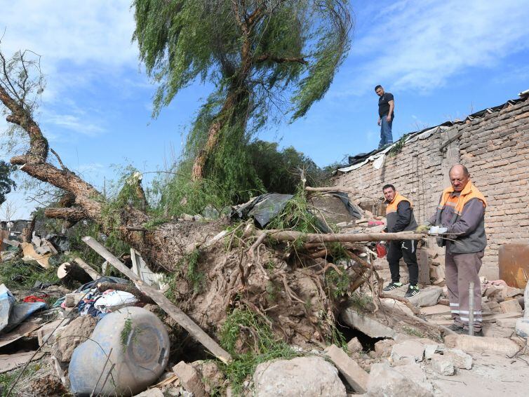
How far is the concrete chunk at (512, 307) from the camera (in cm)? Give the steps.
Edge pixels: (500, 308), (521, 305)
Real size ≈ 30.8 cm
Apparent size = sqrt((521 - 500)^2 + (308 - 305)^2) = 21 px
Focal length ≈ 390 px
Distance from the camera = focal length * real size / apparent size = 390 * 30.8 / 21 = 572.0 cm
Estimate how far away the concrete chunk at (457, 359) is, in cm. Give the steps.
Edge pixels: (443, 350), (472, 366)
Real size ≈ 28.6 cm
Apparent size = sqrt((472 - 443)^2 + (366 - 350)^2) = 33 px
Distance from the camera = focal length * real size / apparent size = 390 * 28.6 / 33 = 338.0 cm
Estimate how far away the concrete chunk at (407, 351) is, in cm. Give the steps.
Edge pixels: (390, 352), (424, 351)
Real size ≈ 31.2 cm
Apparent size = sqrt((424 - 390)^2 + (352 - 351)^2) = 34 px
Distance from the camera = focal length * real size / apparent size = 390 * 31.2 / 34 = 357.9 cm
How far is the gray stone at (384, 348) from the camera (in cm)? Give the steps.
Edge pixels: (375, 343), (395, 343)
Real size ≈ 20.8 cm
Apparent size = 395 - 375 = 20 px
Distance from the camera = focal length * real size / apparent size = 390 * 20.8 / 20 = 405.6 cm
